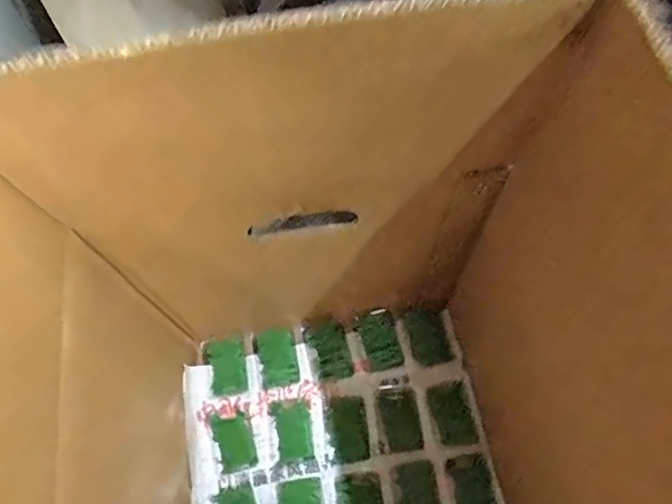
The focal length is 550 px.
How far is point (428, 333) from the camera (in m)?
0.594
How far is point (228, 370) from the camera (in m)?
0.599
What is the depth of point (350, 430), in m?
0.573
